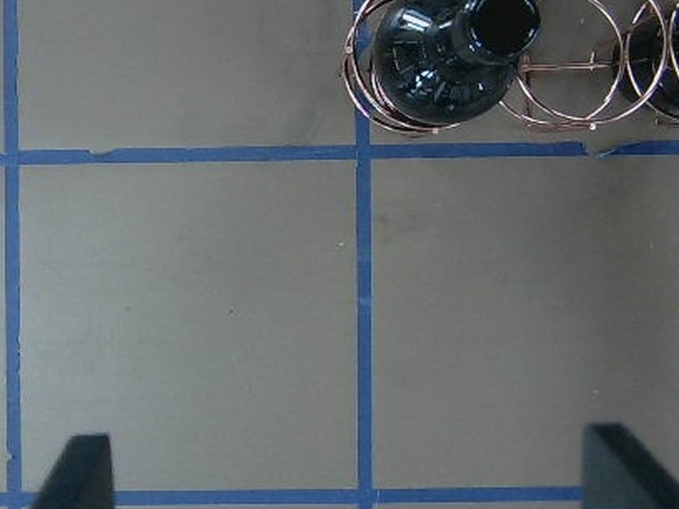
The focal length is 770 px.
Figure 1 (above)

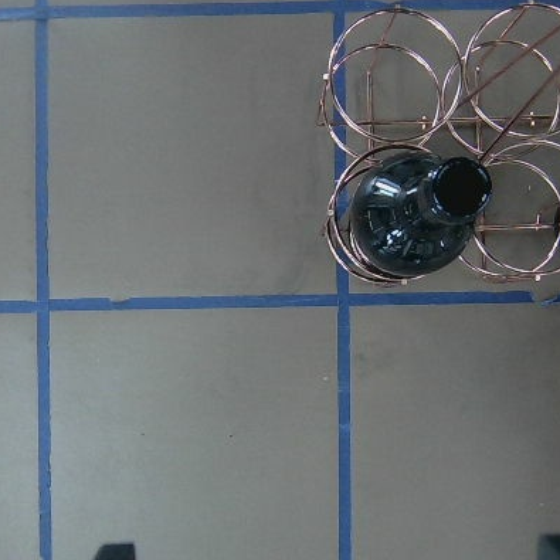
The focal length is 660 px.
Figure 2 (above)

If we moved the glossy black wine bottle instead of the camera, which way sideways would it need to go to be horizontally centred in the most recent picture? left
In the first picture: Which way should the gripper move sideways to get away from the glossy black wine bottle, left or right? left
